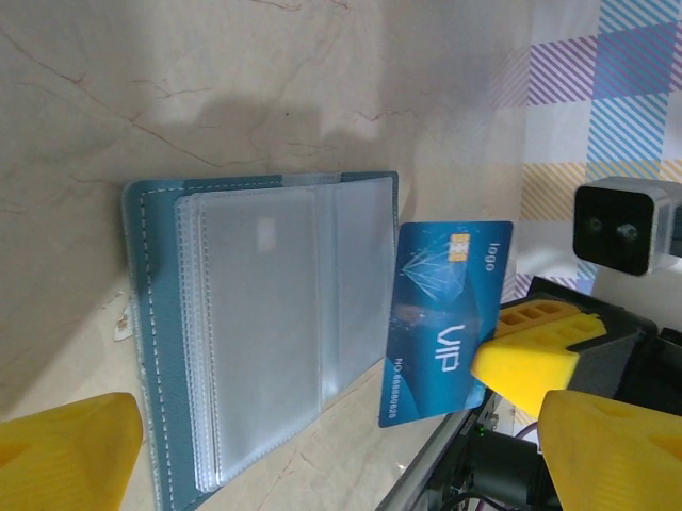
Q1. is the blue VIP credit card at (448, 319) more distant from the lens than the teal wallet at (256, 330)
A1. Yep

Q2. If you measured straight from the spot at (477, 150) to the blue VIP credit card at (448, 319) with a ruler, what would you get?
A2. roughly 10.5 inches

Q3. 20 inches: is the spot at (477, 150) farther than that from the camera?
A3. Nope

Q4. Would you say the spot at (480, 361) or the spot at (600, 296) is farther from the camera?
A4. The spot at (600, 296) is deeper.

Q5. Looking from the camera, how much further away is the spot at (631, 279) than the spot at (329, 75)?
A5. Depth difference is 1.2 inches.

